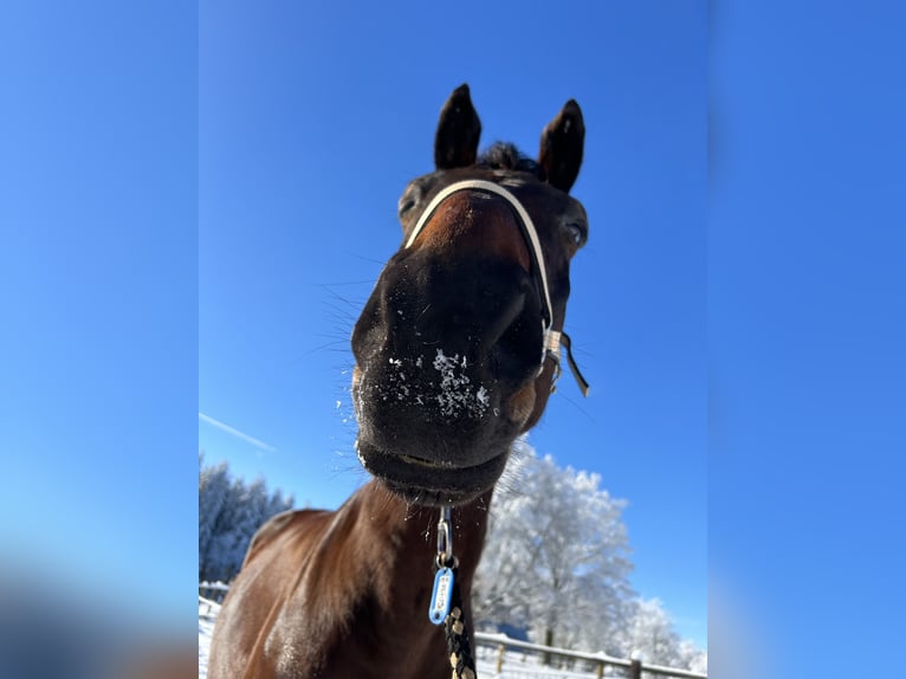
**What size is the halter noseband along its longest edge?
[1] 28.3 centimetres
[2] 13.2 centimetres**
[1]

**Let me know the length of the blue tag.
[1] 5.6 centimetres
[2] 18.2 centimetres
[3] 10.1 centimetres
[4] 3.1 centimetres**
[1]

